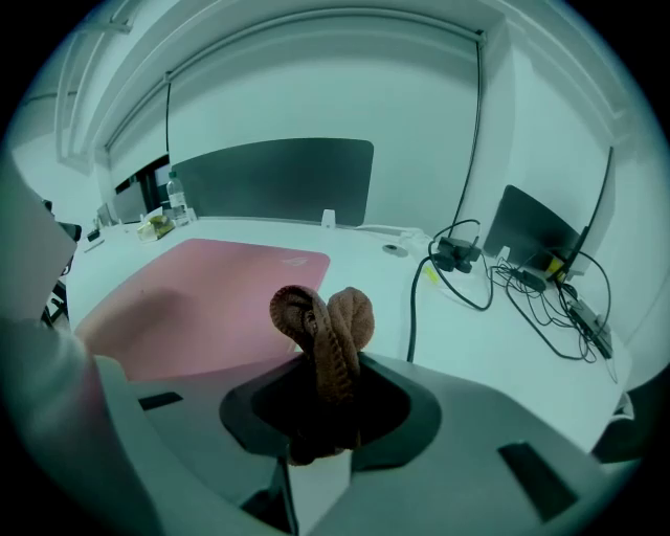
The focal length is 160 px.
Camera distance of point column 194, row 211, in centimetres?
51.3 centimetres
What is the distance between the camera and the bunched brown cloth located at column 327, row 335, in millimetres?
88 millimetres
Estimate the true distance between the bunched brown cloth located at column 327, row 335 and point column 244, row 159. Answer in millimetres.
560 millimetres
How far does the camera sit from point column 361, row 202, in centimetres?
42.4 centimetres
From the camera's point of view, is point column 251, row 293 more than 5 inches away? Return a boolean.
True
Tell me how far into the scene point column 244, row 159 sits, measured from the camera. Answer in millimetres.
391 millimetres
